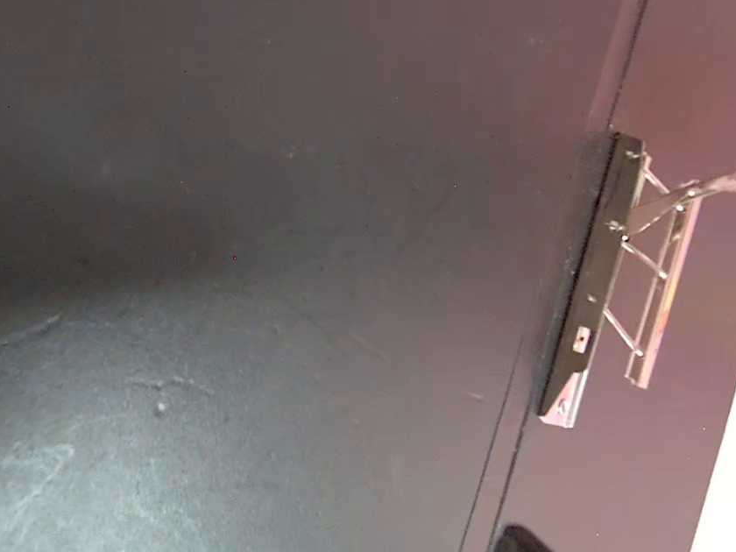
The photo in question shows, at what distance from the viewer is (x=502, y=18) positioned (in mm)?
171

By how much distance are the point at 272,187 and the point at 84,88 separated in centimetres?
4.4

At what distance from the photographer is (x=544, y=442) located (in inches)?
9.48

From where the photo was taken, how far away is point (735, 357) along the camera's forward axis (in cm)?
40.2

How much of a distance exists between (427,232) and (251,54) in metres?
0.071

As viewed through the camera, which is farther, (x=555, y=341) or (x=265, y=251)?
(x=555, y=341)

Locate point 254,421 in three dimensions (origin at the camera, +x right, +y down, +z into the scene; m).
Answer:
(-0.026, 0.030, 0.132)

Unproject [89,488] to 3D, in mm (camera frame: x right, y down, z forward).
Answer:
(-51, 37, 103)

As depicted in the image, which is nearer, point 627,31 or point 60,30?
point 60,30

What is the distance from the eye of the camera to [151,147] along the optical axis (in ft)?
0.322

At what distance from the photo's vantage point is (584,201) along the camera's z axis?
0.227 metres

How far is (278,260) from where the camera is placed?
126mm

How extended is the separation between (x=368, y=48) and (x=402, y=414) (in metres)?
0.092

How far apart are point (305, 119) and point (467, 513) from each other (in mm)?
140

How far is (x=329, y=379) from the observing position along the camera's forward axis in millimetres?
147

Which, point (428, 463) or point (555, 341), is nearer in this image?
point (428, 463)

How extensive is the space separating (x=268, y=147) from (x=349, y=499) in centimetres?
9.2

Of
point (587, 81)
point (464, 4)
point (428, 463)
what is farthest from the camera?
point (587, 81)

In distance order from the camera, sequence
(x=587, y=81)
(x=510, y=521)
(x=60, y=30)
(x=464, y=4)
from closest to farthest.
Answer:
(x=60, y=30) < (x=464, y=4) < (x=587, y=81) < (x=510, y=521)

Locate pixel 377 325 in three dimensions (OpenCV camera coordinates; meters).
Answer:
(0.001, 0.011, 0.156)

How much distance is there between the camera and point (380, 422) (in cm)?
16.6

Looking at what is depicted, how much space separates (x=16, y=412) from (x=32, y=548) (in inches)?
0.97

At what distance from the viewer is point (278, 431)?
0.451 feet
